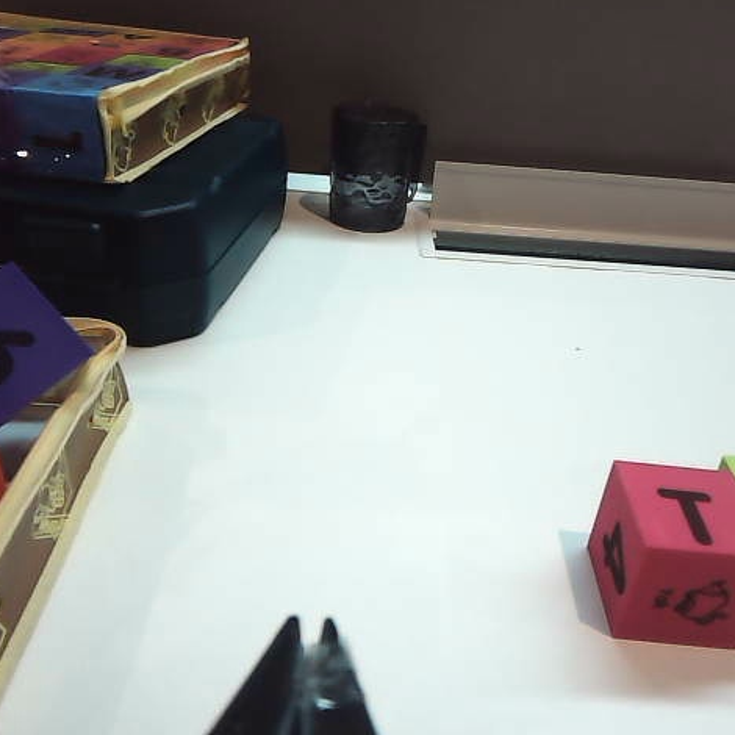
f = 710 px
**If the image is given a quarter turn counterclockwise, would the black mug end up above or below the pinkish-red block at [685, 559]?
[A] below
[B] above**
A

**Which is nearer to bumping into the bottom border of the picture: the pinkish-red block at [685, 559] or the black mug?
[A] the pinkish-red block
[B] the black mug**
A

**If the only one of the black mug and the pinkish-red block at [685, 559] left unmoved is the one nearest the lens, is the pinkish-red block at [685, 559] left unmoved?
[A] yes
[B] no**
A

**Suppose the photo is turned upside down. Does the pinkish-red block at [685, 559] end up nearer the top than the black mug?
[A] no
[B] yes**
B

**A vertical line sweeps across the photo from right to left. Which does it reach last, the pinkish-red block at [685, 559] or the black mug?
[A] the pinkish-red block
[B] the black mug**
B

